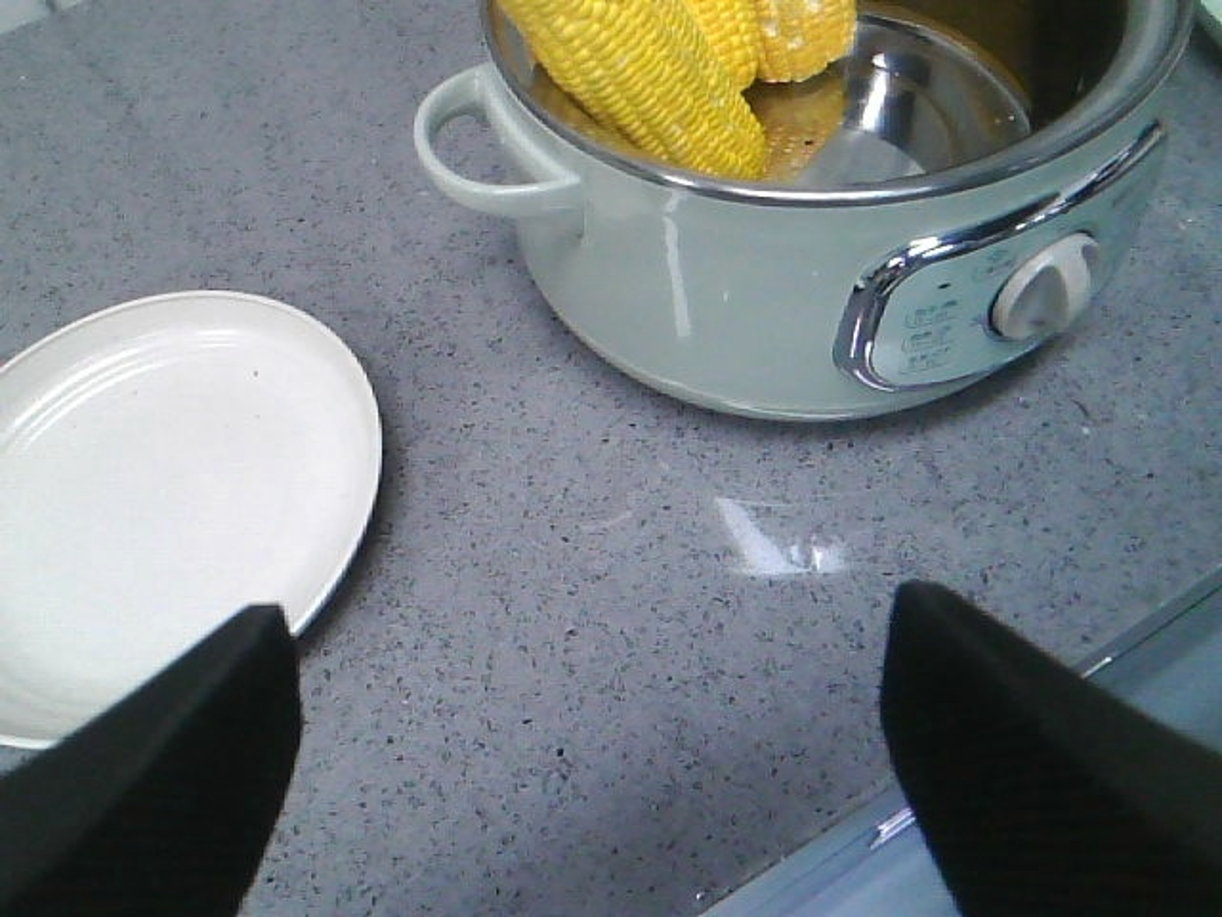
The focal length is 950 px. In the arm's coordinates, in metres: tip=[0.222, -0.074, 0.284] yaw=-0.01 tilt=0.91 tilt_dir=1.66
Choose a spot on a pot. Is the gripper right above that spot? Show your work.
Pot: at (860, 285)
Where the gripper would land: (651, 852)
Gap right in the picture ≈ 0.072 m
Gap up in the picture ≈ 0.146 m
Picture right, in the arm's axes = (cos(yaw), sin(yaw)) = (cos(-0.01), sin(-0.01)) = (1.000, -0.010)
Picture up, in the arm's axes = (-sin(yaw), cos(yaw)) = (0.010, 1.000)
Move = gap right × picture right + gap up × picture up = 0.072 × (1.000, -0.010) + 0.146 × (0.010, 1.000) = (0.073, 0.145) m
New position = tip + move = (0.222, -0.074) + (0.073, 0.145) = (0.295, 0.071) m
Distance to move = √(0.073² + 0.145²) = 0.162 m
Lined up (within 0.02 m)? 0.162 ≥ 0.02, so no
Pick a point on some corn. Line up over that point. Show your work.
Corn: at (638, 65)
Where the gripper would land: (651, 852)
Gap right in the picture ≈ 0.007 m
Gap up in the picture ≈ 0.217 m
Picture right, in the arm's axes = (cos(yaw), sin(yaw)) = (cos(-0.01), sin(-0.01)) = (1.000, -0.010)
Picture up, in the arm's axes = (-sin(yaw), cos(yaw)) = (0.010, 1.000)
Move = gap right × picture right + gap up × picture up = 0.007 × (1.000, -0.010) + 0.217 × (0.010, 1.000) = (0.009, 0.217) m
New position = tip + move = (0.222, -0.074) + (0.009, 0.217) = (0.231, 0.143) m
Distance to move = √(0.009² + 0.217²) = 0.217 m
Lined up before the move (within 0.02 m)? 0.217 ≥ 0.02, so no
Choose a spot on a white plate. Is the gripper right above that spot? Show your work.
White plate: at (193, 434)
Where the gripper would land: (651, 852)
Gap right in the picture ≈ -0.190 m
Gap up in the picture ≈ 0.164 m
Picture right, in the arm's axes = (cos(yaw), sin(yaw)) = (cos(-0.01), sin(-0.01)) = (1.000, -0.010)
Picture up, in the arm's axes = (-sin(yaw), cos(yaw)) = (0.010, 1.000)
Move = gap right × picture right + gap up × picture up = -0.190 × (1.000, -0.010) + 0.164 × (0.010, 1.000) = (-0.188, 0.166) m
New position = tip + move = (0.222, -0.074) + (-0.188, 0.166) = (0.034, 0.092) m
Distance to move = √((-0.188)² + 0.166²) = 0.251 m
Lined up (within 0.02 m)? 0.251 ≥ 0.02, so no
